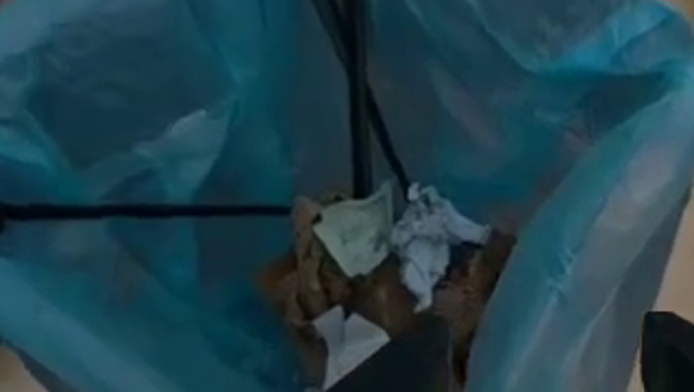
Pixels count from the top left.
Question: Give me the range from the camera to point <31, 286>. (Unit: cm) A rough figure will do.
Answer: around 20 cm

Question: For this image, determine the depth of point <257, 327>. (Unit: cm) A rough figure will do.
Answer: around 37 cm

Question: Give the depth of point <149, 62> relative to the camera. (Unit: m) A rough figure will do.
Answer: around 0.27 m

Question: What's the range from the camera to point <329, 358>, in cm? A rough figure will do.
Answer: around 35 cm

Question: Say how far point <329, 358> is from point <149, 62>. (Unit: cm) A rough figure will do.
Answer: around 17 cm

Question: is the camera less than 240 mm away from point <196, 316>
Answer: no

